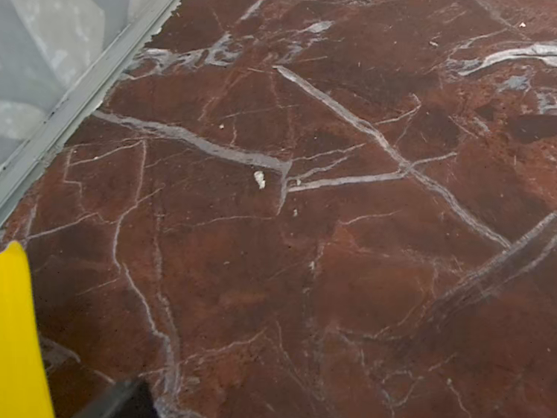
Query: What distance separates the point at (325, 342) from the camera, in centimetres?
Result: 18.2 centimetres.
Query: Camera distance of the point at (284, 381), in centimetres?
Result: 18.0 centimetres.
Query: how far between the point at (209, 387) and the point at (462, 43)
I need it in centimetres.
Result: 17.5 centimetres.
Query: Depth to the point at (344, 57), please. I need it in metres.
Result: 0.244 metres.
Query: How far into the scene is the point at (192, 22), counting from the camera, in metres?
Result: 0.285 metres.
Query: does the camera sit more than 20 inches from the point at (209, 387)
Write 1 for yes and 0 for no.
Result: 0
